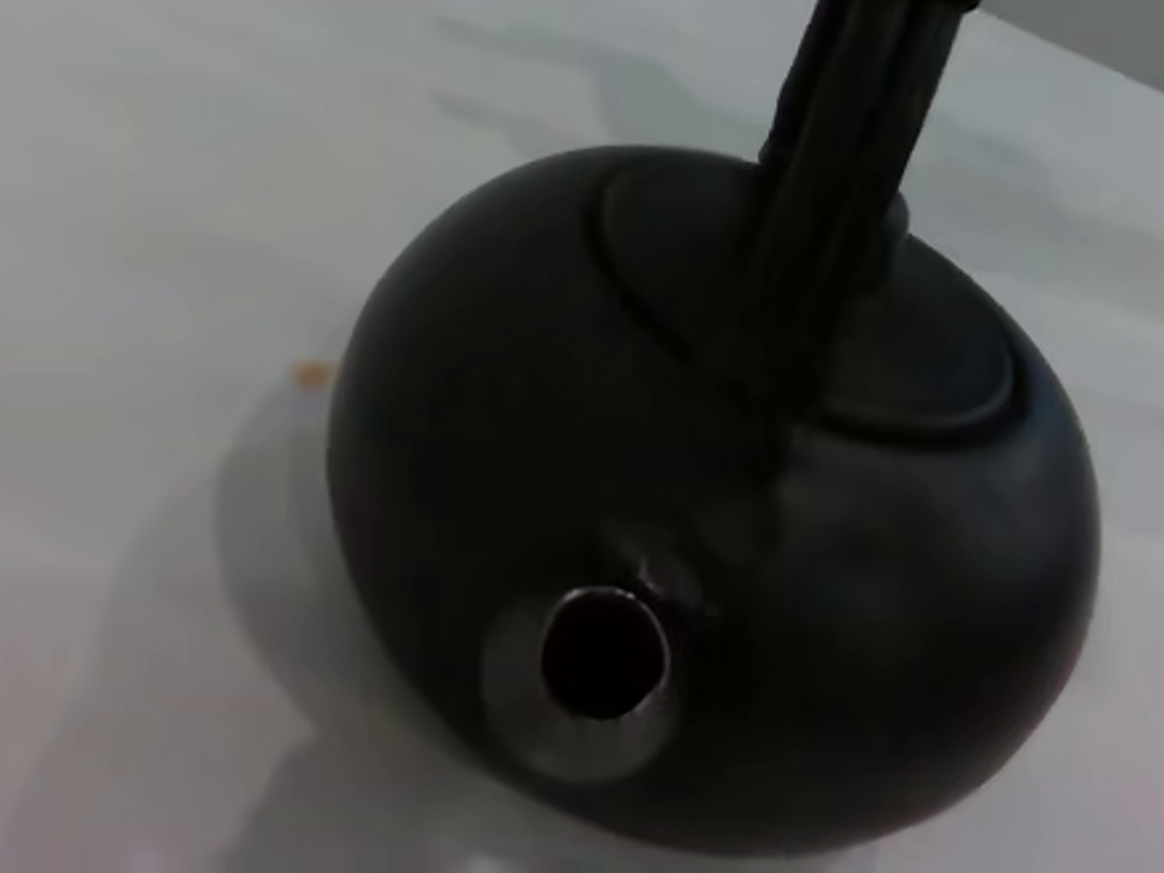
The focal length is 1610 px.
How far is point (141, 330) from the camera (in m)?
0.343
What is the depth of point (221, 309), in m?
0.357
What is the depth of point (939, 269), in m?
0.278
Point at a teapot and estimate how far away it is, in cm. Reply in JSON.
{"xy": [714, 494], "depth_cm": 22.4}
